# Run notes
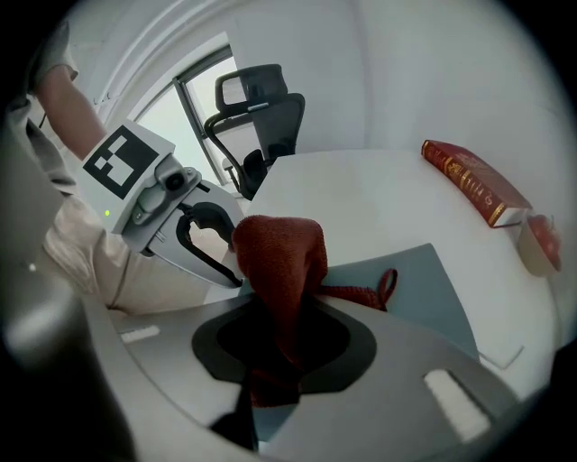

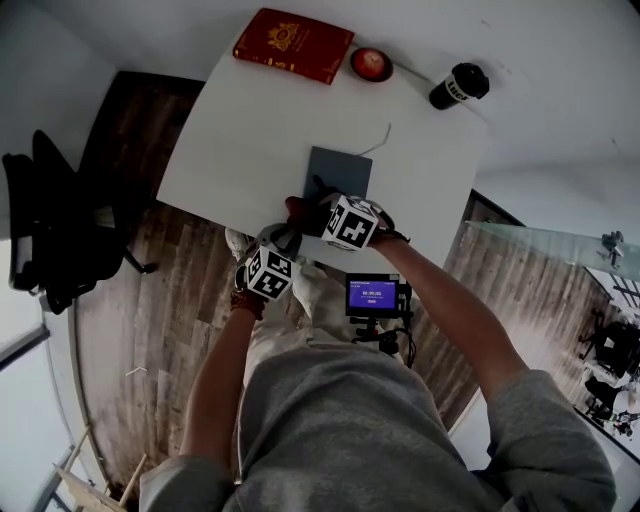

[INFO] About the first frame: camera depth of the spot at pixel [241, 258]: 93 millimeters
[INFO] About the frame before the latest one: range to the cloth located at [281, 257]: 89 millimeters
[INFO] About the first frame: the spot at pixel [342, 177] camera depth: 256 millimeters
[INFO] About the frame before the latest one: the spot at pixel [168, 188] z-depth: 92 millimeters
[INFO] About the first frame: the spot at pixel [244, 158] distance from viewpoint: 785 millimeters
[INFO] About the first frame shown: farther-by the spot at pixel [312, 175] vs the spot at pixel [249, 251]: 192 millimeters
